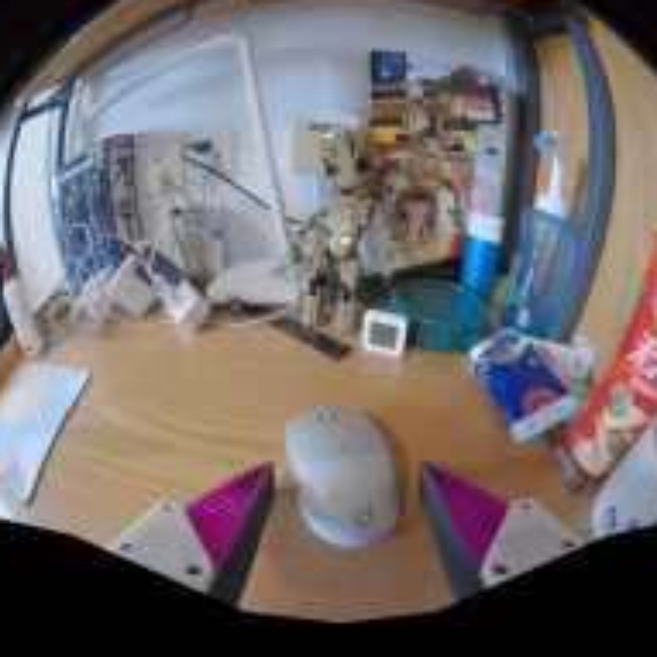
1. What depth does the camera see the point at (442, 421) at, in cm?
The depth is 23.2 cm.
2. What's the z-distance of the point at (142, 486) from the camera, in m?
The point at (142, 486) sits about 0.176 m away.
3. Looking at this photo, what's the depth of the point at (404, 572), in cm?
13.1 cm or so.
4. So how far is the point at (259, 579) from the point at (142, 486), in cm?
~11.8 cm
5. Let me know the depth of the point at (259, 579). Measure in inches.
Its depth is about 5.1 in.
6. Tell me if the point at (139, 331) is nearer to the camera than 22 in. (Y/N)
Y
